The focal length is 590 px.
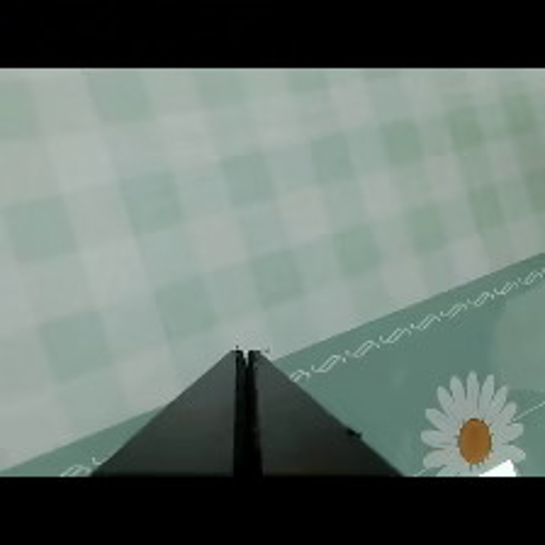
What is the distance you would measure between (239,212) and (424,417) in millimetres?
231

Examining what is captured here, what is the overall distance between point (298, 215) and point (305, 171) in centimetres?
3.6

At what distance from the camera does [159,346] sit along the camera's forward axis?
1.304 ft

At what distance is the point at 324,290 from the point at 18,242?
22.5cm

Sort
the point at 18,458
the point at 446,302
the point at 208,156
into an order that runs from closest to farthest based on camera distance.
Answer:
the point at 18,458 → the point at 208,156 → the point at 446,302

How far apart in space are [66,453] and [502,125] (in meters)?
0.48

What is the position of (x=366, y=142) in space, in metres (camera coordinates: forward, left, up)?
(0.489, -0.094, 0.117)

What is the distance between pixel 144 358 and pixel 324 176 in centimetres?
20.3

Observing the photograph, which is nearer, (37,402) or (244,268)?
(37,402)

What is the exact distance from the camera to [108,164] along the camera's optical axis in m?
0.40

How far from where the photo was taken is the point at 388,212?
1.614 ft

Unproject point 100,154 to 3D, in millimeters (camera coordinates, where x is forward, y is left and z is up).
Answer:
(393, 103, 86)

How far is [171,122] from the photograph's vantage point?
0.42m

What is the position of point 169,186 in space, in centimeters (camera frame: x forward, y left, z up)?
(41.2, 6.0, 6.7)

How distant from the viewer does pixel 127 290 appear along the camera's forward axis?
392 millimetres

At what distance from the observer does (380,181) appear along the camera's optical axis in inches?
19.37

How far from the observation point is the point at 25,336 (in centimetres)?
36.2

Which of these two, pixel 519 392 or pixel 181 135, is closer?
pixel 181 135

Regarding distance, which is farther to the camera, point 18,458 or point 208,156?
point 208,156

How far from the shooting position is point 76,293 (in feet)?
1.24

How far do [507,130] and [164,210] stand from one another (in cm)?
35.7

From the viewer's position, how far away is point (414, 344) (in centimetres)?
49.1

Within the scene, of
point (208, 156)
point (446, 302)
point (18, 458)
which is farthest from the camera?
point (446, 302)
